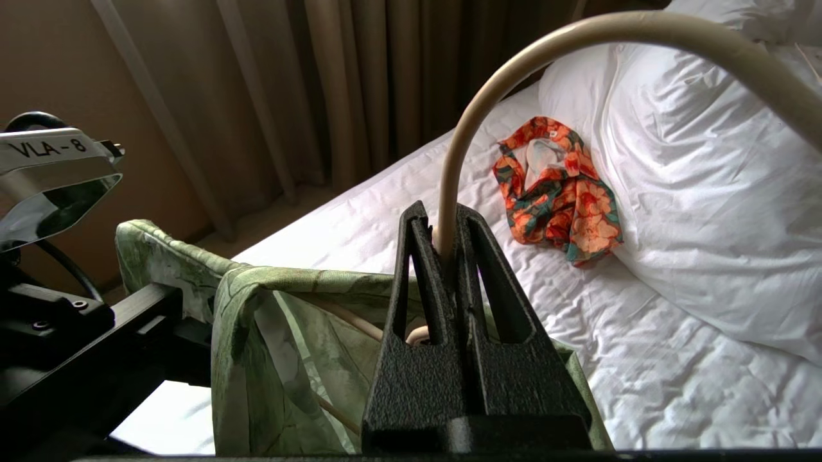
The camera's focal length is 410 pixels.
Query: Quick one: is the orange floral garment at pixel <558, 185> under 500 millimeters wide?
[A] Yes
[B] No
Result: A
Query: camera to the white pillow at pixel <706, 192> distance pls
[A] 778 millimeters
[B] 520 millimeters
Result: A
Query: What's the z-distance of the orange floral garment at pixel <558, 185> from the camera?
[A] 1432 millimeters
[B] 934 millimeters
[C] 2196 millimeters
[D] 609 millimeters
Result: B
